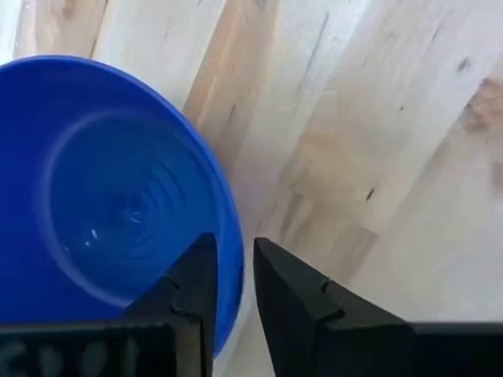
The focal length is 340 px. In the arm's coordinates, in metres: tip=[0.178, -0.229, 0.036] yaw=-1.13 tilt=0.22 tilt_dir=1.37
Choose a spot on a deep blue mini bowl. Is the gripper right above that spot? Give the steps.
Deep blue mini bowl: at (75, 190)
Going straight down, the gripper lands at: (244, 222)
Gap right in the image ≈ -0.071 m
Gap up in the image ≈ 0.012 m
Image right, in the arm's axes = (cos(yaw), sin(yaw)) = (cos(-1.13), sin(-1.13)) = (0.427, -0.904)
Image up, in the arm's axes = (-sin(yaw), cos(yaw)) = (0.904, 0.427)
Move = gap right * image right + gap up * image up = -0.071 * (0.427, -0.904) + 0.012 * (0.904, 0.427) = (-0.019, 0.069) m
New position = tip + move = (0.178, -0.229) + (-0.019, 0.069) = (0.159, -0.160) m
Distance to move = sqrt((-0.019)^2 + 0.069^2) = 0.072 m
Lined up (within 0.02 m)? 0.072 >= 0.02, so no
